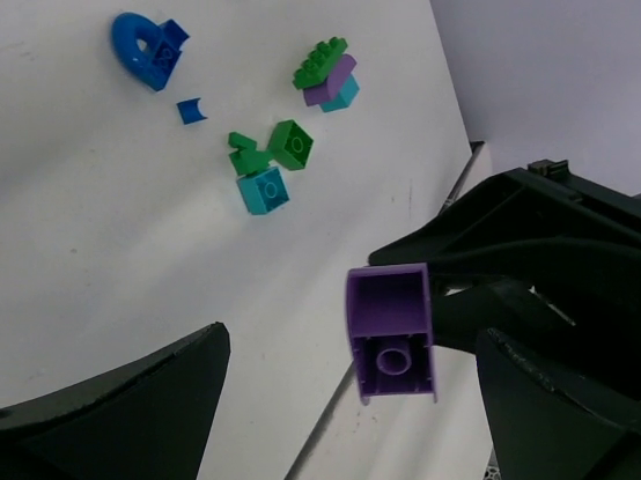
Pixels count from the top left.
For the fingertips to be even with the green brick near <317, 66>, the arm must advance 34.0 centimeters.
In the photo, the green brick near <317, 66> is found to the left of the gripper.
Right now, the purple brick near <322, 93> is 34.3 centimeters from the gripper tips.
